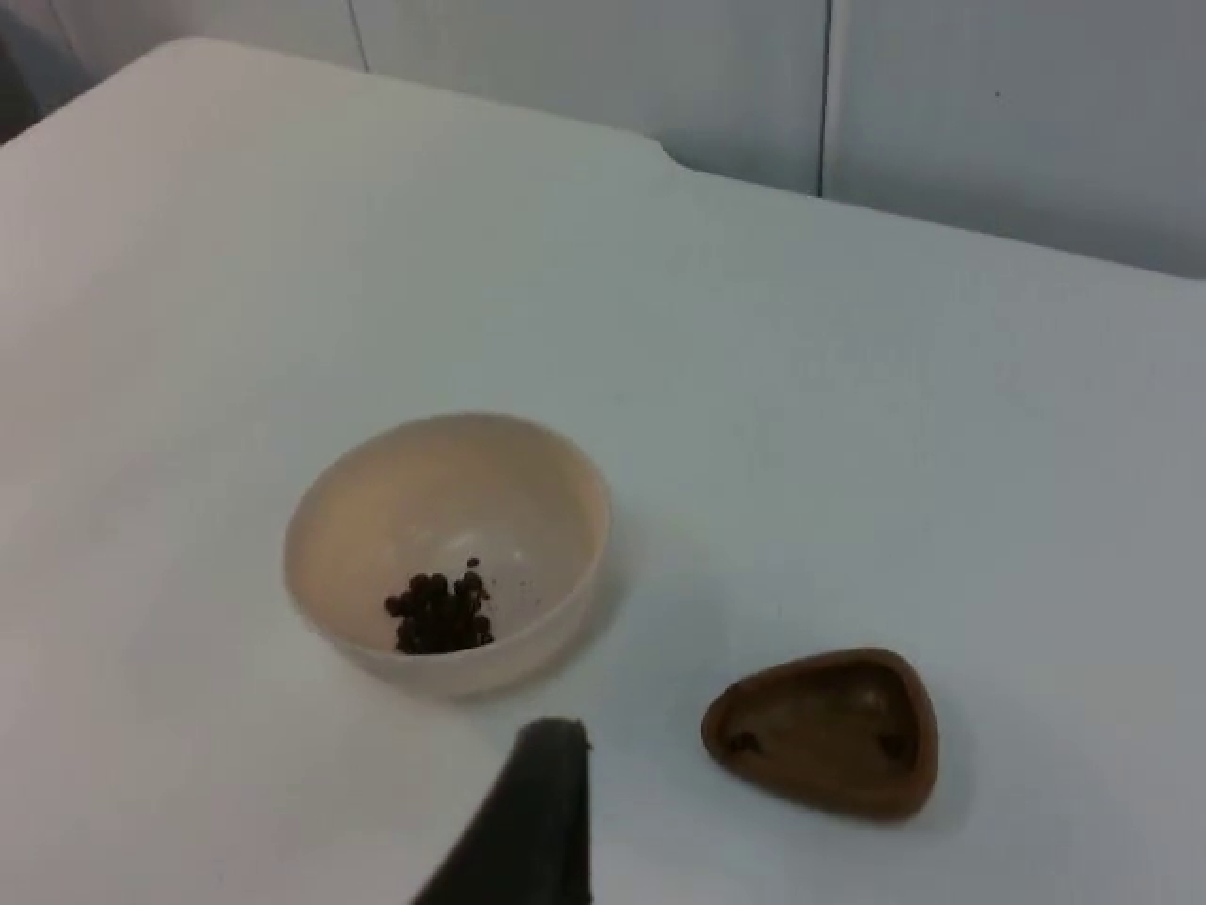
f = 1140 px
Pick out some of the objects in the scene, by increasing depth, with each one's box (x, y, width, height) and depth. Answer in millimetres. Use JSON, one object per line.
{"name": "brown wooden bowl", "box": [701, 649, 237, 171], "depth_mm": 489}
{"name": "white bowl", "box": [285, 415, 326, 281], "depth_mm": 566}

